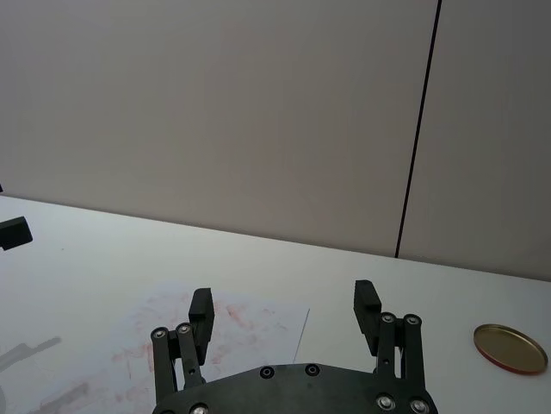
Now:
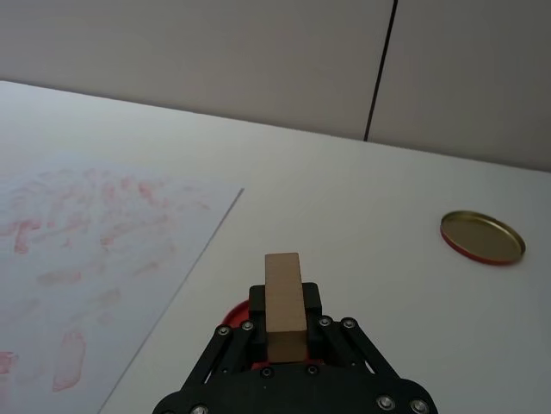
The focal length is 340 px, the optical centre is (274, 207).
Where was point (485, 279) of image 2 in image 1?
[520, 388]
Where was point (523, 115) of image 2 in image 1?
[524, 237]
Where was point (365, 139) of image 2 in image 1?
[396, 255]
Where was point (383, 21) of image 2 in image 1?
[405, 173]
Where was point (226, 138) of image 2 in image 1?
[285, 260]
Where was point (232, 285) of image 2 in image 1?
hidden
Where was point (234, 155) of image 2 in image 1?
[294, 277]
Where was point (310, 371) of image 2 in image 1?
on the gripper
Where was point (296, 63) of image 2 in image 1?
[338, 200]
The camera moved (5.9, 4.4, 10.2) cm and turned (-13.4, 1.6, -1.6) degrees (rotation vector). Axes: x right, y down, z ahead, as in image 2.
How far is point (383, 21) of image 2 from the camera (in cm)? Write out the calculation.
Match in image 1: (405, 173)
Lens distortion: small
Corrected for the turn = (405, 173) rotated by (13.4, -1.6, 1.6) degrees = (403, 94)
Shift in y = 94 − 21 = 73 px
Pixels from centre = 94 − 207 = -113 px
Depth = (focal length × move down − pixels from centre × move ahead) ÷ shift = (340 × 4.4 − (-113) × 10.2) ÷ 73 = (1496 − (-1152.6)) ÷ 73 = 2648.6 ÷ 73 = 36.3 cm
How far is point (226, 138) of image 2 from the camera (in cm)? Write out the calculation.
Match in image 1: (285, 260)
Lens distortion: small
Corrected for the turn = (285, 260) rotated by (13.4, -1.6, 1.6) degrees = (275, 180)
Shift in x = 275 − 226 = 49 px
Pixels from centre = 275 − 274 = 1 px
Depth = (focal length × move right − pixels from centre × move ahead) ÷ shift = (340 × 5.9 − 1 × 10.2) ÷ 49 = (2006 − 10.2) ÷ 49 = 1995.8 ÷ 49 = 40.7 cm
